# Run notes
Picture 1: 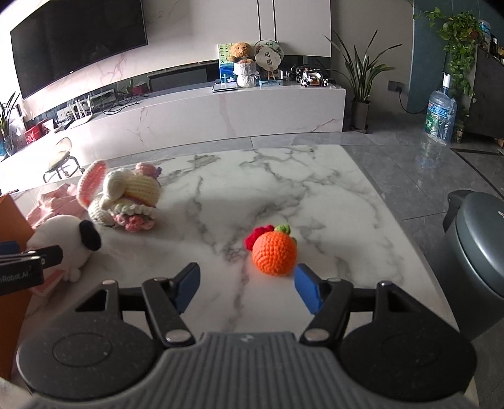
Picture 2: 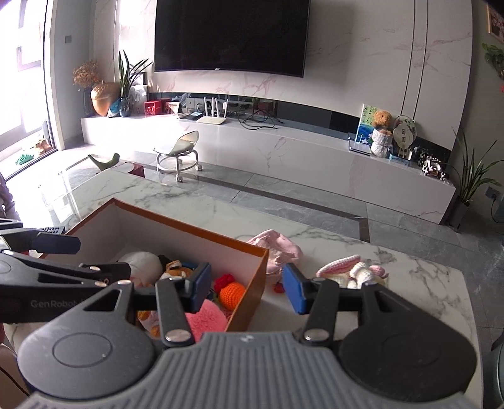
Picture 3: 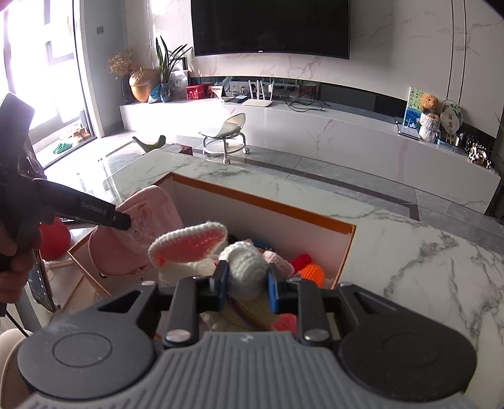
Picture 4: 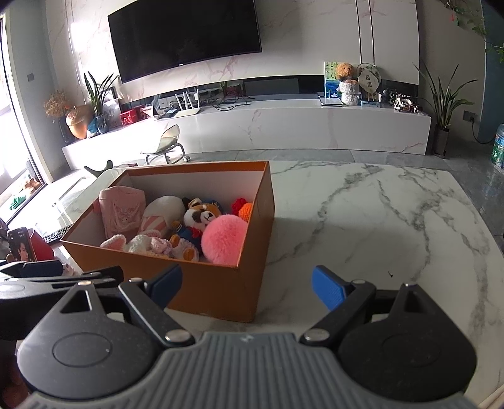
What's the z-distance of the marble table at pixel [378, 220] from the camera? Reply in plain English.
39.4 centimetres or so.
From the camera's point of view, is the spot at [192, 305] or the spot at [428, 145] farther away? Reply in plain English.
The spot at [428, 145] is the more distant one.
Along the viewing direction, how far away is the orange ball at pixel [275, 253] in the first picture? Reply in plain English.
The orange ball at pixel [275, 253] in the first picture sits about 20.2 centimetres away.
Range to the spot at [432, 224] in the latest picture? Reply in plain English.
The camera is 36.0 centimetres from the spot at [432, 224] in the latest picture.
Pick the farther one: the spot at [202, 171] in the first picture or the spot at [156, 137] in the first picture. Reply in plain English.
I think the spot at [156, 137] in the first picture.
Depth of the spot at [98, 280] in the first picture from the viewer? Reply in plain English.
About 22.7 centimetres.
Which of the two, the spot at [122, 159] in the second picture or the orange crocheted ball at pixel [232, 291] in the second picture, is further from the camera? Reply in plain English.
The spot at [122, 159] in the second picture lies farther out.
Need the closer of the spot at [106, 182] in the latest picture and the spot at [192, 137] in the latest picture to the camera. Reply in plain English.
The closer one is the spot at [106, 182] in the latest picture.
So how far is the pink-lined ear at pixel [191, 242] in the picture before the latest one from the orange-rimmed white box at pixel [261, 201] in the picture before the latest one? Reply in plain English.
Somewhere around 18.4 centimetres.
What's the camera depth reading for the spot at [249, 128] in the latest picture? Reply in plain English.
Looks like 157.2 centimetres.
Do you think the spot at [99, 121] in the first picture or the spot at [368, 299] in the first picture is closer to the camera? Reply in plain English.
The spot at [368, 299] in the first picture is nearer.
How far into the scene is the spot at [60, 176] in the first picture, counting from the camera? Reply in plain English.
111.9 centimetres.
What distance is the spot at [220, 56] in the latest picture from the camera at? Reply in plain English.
Its depth is about 138.3 centimetres.
